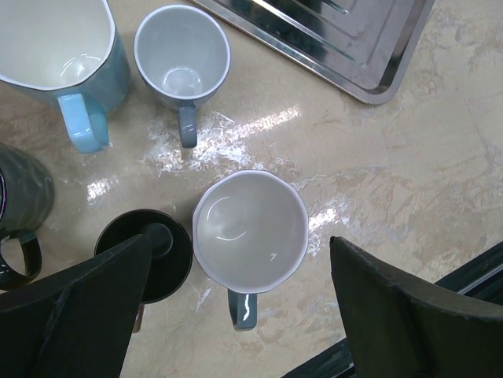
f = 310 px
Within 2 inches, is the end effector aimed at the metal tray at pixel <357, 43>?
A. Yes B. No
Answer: B
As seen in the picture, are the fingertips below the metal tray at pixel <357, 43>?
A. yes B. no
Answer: A
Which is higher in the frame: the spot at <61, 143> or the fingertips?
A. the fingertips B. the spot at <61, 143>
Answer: B
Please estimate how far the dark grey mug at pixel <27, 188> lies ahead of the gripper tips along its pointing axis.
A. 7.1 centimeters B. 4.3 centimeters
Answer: A
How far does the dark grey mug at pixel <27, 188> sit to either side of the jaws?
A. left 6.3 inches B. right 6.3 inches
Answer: A
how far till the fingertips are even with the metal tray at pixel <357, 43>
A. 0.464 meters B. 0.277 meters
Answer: B
